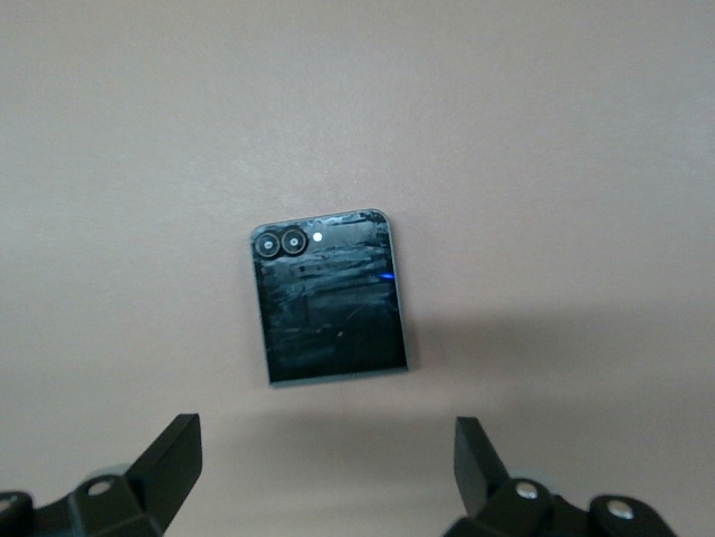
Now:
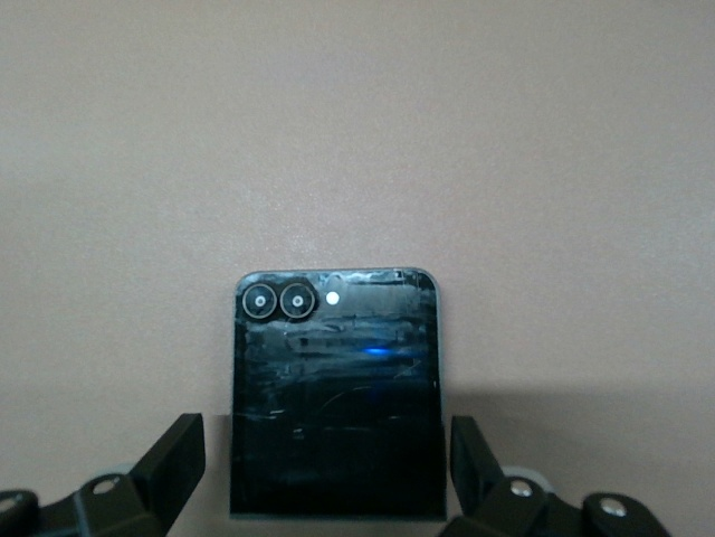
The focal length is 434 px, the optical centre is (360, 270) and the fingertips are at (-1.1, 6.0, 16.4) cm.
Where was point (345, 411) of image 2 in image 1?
[335, 312]
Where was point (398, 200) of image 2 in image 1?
[356, 160]
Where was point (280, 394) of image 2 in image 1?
[291, 305]
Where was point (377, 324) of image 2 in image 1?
[349, 251]
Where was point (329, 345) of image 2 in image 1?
[319, 268]
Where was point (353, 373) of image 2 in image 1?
[338, 285]
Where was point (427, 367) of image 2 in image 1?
[386, 275]
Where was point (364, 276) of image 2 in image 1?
[337, 219]
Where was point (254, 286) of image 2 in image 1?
[262, 235]
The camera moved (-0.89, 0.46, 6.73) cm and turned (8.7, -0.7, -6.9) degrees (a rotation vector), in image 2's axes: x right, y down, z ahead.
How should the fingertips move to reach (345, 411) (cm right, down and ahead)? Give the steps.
Same point in image 1: (335, 312)
Lens distortion: small
Without the rotation = (335, 312) rotated by (-8.7, 0.7, 6.9) degrees = (331, 377)
Shift in y = 377 - 411 = -34 px
Pixels from centre = 377 - 270 = 107 px
Depth = (focal length * move down - pixels from centre * move ahead) / shift = (434 * 0.46 - 107 * 6.73) / (-34) = (199.64 - 720.11) / (-34) = -520.47 / (-34) = 15.3 cm
Right of the camera = (x - centre x) * depth / focal length = (345 - 360) * 15.3 / 434 = -0.5 cm
Down from the camera = (y - centre y) * depth / focal length = (411 - 270) * 15.3 / 434 = 5.0 cm
Offset = (right, down, depth) - fingertips = (-0.5, 5.0, 15.3) - (-1.1, 6.0, 16.4) = (0.6, -1.0, -1.1) cm
Is that point where the fingertips would close? maybe
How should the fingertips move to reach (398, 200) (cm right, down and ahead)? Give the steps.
Same point in image 1: (356, 160)
Lens distortion: small
Without the rotation = (356, 160) rotated by (-8.7, 0.7, 6.9) degrees = (370, 228)
Shift in x = 370 - 398 = -28 px
Pixels from centre = 370 - 360 = 10 px
Depth = (focal length * move right - pixels from centre * move ahead) / shift = (434 * (-0.89) - 10 * 6.73) / (-28) = (-386.26 - 67.3) / (-28) = -453.56 / (-28) = 16.2 cm
Right of the camera = (x - centre x) * depth / focal length = (398 - 360) * 16.2 / 434 = 1.4 cm
Down from the camera = (y - centre y) * depth / focal length = (200 - 270) * 16.2 / 434 = -2.6 cm
Offset = (right, down, depth) - fingertips = (1.4, -2.6, 16.2) - (-1.1, 6.0, 16.4) = (2.5, -8.6, -0.2) cm
Is that point where the fingertips would close? no
